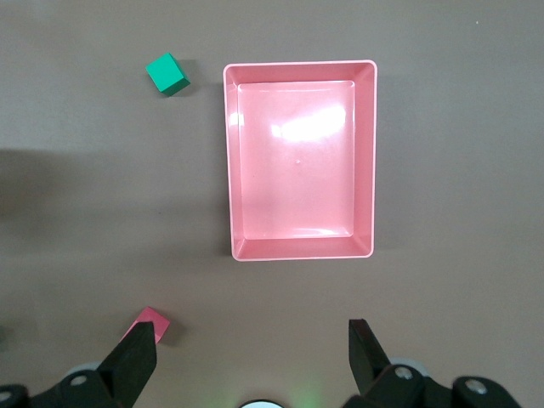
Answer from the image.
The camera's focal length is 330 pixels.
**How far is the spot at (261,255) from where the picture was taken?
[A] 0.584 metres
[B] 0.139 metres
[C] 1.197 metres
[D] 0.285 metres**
A

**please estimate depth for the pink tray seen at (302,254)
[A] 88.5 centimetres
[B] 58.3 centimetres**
B

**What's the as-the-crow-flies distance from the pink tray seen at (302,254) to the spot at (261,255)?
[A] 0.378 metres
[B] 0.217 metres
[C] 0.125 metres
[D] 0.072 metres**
D

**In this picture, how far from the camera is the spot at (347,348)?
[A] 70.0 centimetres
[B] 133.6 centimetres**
A

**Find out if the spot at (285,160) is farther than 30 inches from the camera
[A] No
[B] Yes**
A

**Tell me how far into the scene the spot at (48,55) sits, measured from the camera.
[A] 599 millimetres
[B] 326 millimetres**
A

